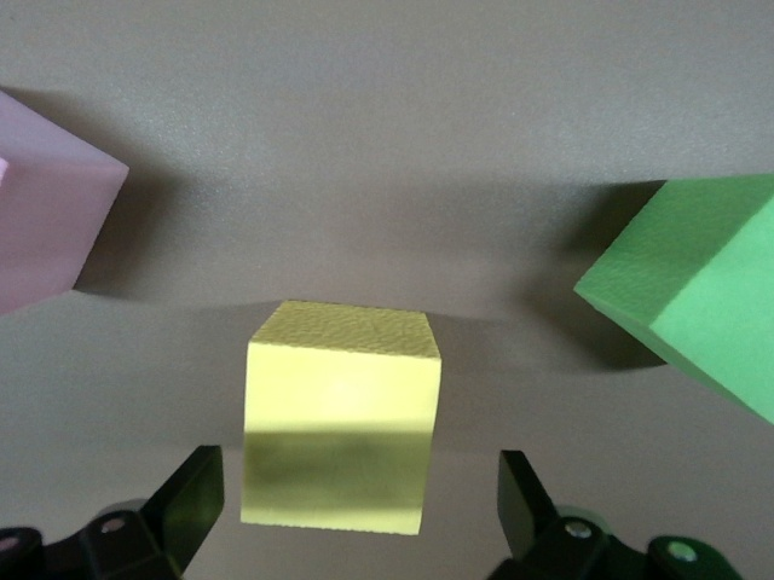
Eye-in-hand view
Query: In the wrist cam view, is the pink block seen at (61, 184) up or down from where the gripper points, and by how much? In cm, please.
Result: 9.9cm up
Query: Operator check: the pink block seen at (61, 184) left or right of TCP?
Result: Left
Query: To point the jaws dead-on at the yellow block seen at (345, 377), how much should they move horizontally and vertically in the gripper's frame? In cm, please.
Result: 0.3cm to the left / 3.9cm up
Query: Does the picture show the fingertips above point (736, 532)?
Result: Yes
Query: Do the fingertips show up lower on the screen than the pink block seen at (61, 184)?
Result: Yes
